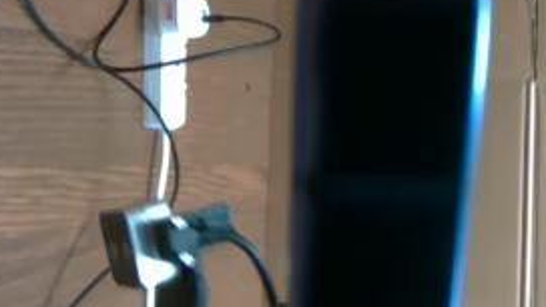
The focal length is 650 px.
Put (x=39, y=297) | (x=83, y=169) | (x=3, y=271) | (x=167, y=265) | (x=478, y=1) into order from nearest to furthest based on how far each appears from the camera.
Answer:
(x=478, y=1) → (x=167, y=265) → (x=3, y=271) → (x=39, y=297) → (x=83, y=169)

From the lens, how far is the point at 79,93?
2.022ft

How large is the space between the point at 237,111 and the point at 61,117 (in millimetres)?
428

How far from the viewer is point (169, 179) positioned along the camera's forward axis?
79.1 cm

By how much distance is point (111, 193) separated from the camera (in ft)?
2.23

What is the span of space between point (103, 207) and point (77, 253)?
55 millimetres

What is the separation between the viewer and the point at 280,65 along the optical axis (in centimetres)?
117.2

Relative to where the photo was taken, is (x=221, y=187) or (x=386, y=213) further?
(x=221, y=187)

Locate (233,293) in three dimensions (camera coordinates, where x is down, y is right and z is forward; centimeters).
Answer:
(21.0, -5.7, 100.8)

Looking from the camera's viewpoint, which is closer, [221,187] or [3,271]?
[3,271]

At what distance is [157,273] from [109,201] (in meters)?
0.36

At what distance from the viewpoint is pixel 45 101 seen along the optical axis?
22.45 inches

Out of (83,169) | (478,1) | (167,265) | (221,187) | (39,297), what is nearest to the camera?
(478,1)

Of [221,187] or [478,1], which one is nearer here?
[478,1]

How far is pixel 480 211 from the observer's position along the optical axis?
3.479ft

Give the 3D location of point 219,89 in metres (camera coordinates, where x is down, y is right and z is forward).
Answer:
(-0.092, -0.073, 0.926)

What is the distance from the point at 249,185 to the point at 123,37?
432 millimetres

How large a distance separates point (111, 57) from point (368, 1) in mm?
646

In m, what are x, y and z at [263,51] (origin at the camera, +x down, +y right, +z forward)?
(-0.173, -0.014, 1.097)

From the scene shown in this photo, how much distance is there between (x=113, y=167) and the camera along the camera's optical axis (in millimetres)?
680

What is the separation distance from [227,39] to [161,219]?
2.119 feet

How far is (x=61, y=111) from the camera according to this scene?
1.942 ft

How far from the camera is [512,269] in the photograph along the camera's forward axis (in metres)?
1.05
